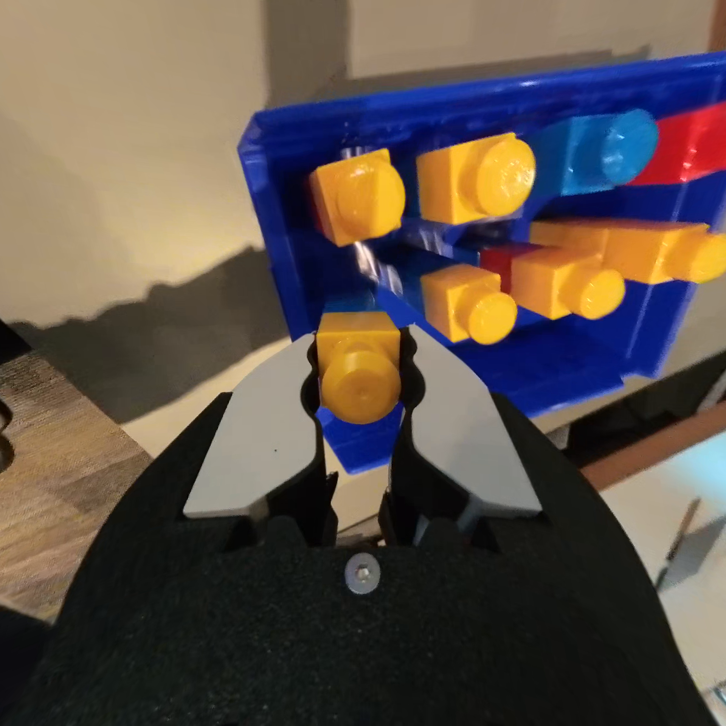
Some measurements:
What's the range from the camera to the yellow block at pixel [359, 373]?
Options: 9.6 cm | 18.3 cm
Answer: 9.6 cm
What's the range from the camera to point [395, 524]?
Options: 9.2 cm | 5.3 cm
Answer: 9.2 cm
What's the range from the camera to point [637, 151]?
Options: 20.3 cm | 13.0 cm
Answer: 13.0 cm
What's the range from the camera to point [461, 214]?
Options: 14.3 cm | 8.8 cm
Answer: 14.3 cm
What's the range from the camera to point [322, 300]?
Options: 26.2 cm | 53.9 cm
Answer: 26.2 cm
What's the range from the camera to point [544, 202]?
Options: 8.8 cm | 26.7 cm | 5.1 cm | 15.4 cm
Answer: 26.7 cm
